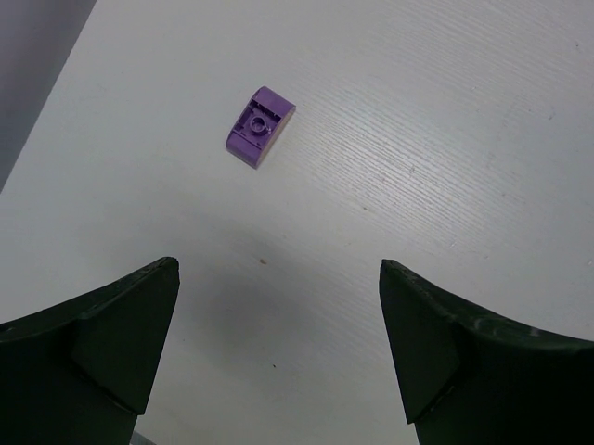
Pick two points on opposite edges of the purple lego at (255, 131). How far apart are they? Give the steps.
Real size ≈ 6.1 cm
Edges: (239, 156), (279, 95)
Size in pixels = √((279 - 239)² + (156 - 95)²) = 73 px
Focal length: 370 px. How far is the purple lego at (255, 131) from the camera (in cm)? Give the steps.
Depth = focal length · real size / size in pixels = 370 · 6.1 / 73 = 30.9 cm
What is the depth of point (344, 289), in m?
0.32
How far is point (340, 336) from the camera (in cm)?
32.5
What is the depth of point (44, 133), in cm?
33.9
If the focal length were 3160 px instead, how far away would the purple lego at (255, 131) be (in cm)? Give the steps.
Depth = focal length · real size / size in pixels = 3160 · 6.1 / 73 = 264.1 cm
